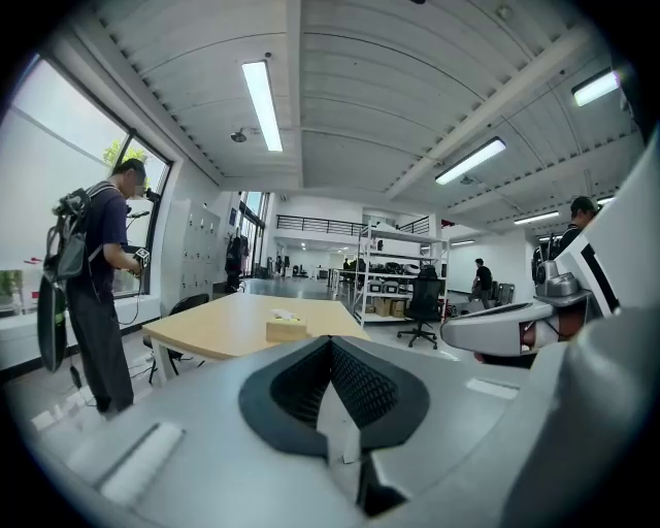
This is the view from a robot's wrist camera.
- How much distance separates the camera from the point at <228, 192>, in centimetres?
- The depth is 313.2 centimetres.
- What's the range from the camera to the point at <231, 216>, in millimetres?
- The point at <231, 216> sits about 3469 millimetres away.
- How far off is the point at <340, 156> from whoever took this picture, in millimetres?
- The camera is 2124 millimetres from the point at <340, 156>.
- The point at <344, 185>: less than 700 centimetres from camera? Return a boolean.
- True
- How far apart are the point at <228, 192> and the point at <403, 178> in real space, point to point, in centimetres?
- Best guess: 379.7 centimetres.
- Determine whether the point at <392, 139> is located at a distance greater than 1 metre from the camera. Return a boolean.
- True
